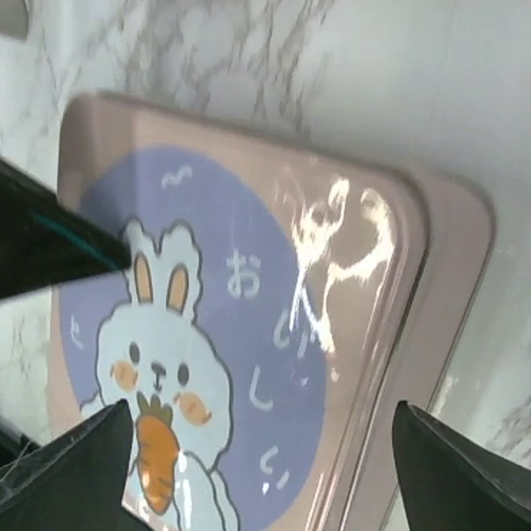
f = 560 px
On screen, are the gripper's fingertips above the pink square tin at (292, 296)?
No
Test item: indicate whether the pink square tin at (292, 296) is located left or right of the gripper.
Right
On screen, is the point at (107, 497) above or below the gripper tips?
Below
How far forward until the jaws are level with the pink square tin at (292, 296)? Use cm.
5.1 centimetres
